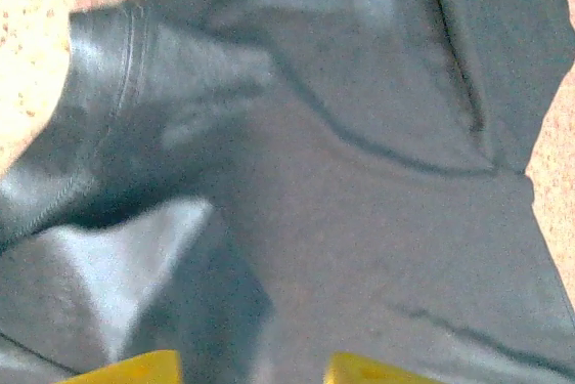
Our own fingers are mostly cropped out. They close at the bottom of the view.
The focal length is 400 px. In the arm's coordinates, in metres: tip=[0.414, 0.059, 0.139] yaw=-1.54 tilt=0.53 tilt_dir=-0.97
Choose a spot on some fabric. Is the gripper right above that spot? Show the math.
Fabric: at (351, 123)
Going straight down, the gripper lands at: (144, 249)
Error right in the picture ≈ 0.126 m
Error up in the picture ≈ 0.066 m
Picture right, in the arm's axes = (cos(yaw), sin(yaw)) = (cos(-1.54), sin(-1.54)) = (0.031, -1.000)
Picture up, in the arm's axes = (-sin(yaw), cos(yaw)) = (1.000, 0.031)
Move = error right × picture right + error up × picture up = 0.126 × (0.031, -1.000) + 0.066 × (1.000, 0.031) = (0.070, -0.124) m
New position = tip + move = (0.414, 0.059) + (0.070, -0.124) = (0.484, -0.065) m
Length of the move = √(0.070² + (-0.124)²) = 0.142 m
Lined up (within 0.02 m)? 0.142 ≥ 0.02, so no
